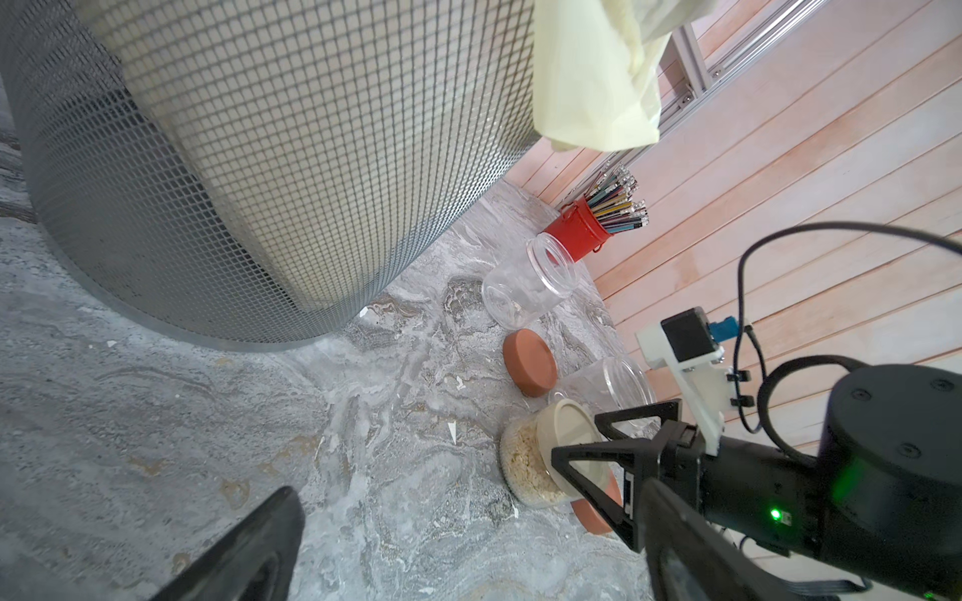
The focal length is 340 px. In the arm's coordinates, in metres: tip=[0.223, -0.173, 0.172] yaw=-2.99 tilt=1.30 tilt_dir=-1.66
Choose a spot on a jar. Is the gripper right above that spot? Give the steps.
Jar: pixel (532, 280)
Going straight down, the gripper lands at: (283, 569)
Offset right in the image ≈ 0.154 m
Offset up in the image ≈ 0.251 m
Image right, in the arm's axes = (cos(yaw), sin(yaw)) = (cos(-2.99), sin(-2.99)) = (-0.989, -0.151)
Image up, in the arm's axes = (-sin(yaw), cos(yaw)) = (0.151, -0.989)
Move = offset right * image right + offset up * image up = 0.154 * (-0.989, -0.151) + 0.251 * (0.151, -0.989) = (-0.114, -0.271) m
New position = tip + move = (0.223, -0.173) + (-0.114, -0.271) = (0.109, -0.444) m
Length of the move = sqrt((-0.114)^2 + (-0.271)^2) = 0.294 m
Lined up (within 0.02 m)? 0.294 >= 0.02, so no
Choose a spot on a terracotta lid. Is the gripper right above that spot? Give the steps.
Terracotta lid: pixel (529, 359)
Going straight down, the gripper lands at: (283, 569)
Offset right in the image ≈ 0.204 m
Offset up in the image ≈ 0.205 m
Image right, in the arm's axes = (cos(yaw), sin(yaw)) = (cos(-2.99), sin(-2.99)) = (-0.989, -0.151)
Image up, in the arm's axes = (-sin(yaw), cos(yaw)) = (0.151, -0.989)
Move = offset right * image right + offset up * image up = 0.204 * (-0.989, -0.151) + 0.205 * (0.151, -0.989) = (-0.171, -0.234) m
New position = tip + move = (0.223, -0.173) + (-0.171, -0.234) = (0.052, -0.407) m
Length of the move = sqrt((-0.171)^2 + (-0.234)^2) = 0.290 m
Lined up (within 0.02 m)? 0.290 >= 0.02, so no
